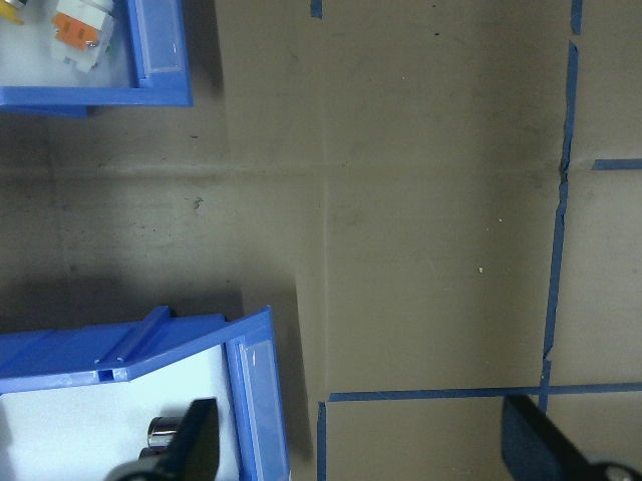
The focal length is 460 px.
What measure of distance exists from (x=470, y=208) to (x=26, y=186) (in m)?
0.424

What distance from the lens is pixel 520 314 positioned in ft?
1.569

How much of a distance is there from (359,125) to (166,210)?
201 mm

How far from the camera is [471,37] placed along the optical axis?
1.382 ft

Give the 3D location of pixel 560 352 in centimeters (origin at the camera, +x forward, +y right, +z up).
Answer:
(48.9, 24.8, -11.9)

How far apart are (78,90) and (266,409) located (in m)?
0.300

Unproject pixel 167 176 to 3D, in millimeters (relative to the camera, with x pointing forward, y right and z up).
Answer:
(437, -149, 59)

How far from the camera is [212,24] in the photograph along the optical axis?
0.412m

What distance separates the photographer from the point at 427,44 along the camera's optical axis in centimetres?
42.1

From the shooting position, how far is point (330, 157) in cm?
43.9

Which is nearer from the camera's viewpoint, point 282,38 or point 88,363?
point 88,363

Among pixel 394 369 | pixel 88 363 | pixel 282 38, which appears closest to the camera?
pixel 88 363

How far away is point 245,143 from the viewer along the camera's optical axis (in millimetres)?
434

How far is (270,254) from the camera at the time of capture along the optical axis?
0.456m

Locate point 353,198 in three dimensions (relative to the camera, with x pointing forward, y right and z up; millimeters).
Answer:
(448, 28, 39)

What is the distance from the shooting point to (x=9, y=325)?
0.462 m

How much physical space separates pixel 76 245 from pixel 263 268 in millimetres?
181

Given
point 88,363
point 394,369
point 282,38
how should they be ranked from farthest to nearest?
1. point 394,369
2. point 282,38
3. point 88,363

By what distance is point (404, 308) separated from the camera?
1.549ft

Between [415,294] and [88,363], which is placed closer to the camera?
[88,363]

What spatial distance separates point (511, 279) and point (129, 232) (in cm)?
38.0

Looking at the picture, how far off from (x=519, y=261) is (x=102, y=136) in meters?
0.419

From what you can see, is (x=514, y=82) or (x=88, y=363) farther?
(x=514, y=82)
